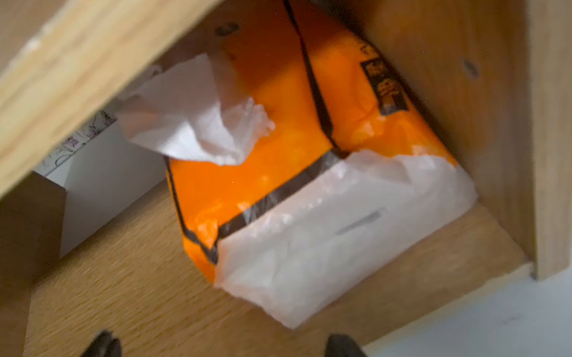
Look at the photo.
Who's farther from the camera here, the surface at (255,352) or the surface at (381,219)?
surface at (255,352)
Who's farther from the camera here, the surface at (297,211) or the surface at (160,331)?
surface at (160,331)
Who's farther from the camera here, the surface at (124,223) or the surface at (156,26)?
surface at (124,223)
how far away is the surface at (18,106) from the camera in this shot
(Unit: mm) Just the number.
47
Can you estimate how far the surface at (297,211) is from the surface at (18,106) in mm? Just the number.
84
